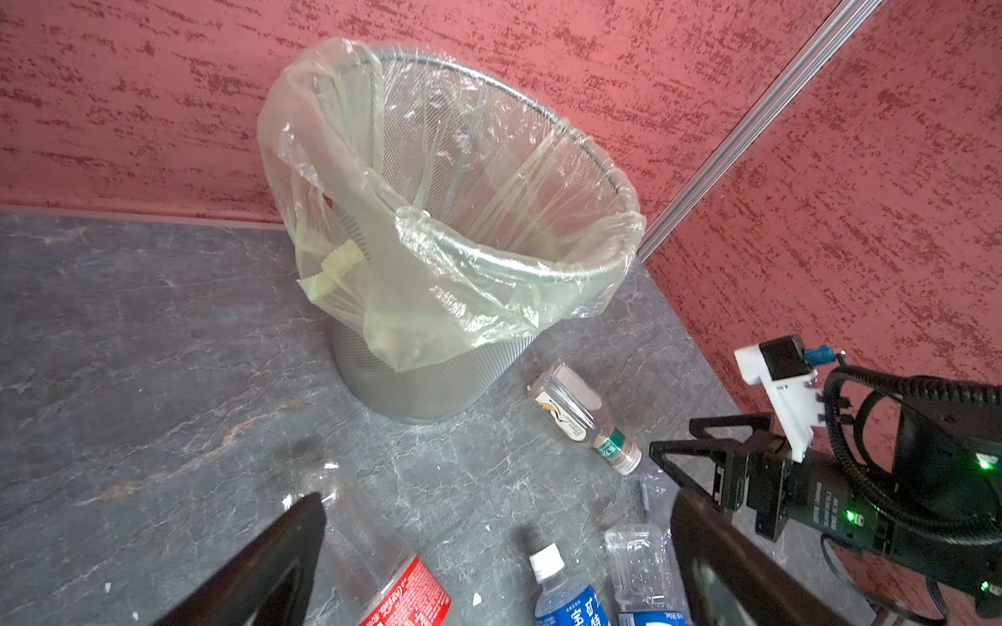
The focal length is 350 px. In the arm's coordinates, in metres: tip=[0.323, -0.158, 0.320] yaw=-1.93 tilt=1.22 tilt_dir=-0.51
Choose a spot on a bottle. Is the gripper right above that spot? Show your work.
Bottle: at (569, 400)
Going straight down, the gripper lands at: (366, 603)
Gap right in the picture: about 0.212 m
Gap up in the picture: about 0.200 m
Picture right, in the arm's axes = (cos(yaw), sin(yaw)) = (cos(-1.93), sin(-1.93)) = (-0.352, -0.936)
Picture up, in the arm's axes = (-sin(yaw), cos(yaw)) = (0.936, -0.352)
Move = gap right * picture right + gap up * picture up = 0.212 * (-0.352, -0.936) + 0.200 * (0.936, -0.352) = (0.113, -0.269) m
Target = tip + move = (0.323, -0.158) + (0.113, -0.269) = (0.436, -0.427) m
Length of the move = sqrt(0.113^2 + (-0.269)^2) = 0.292 m
Lined up (within 0.02 m)? 0.292 >= 0.02, so no
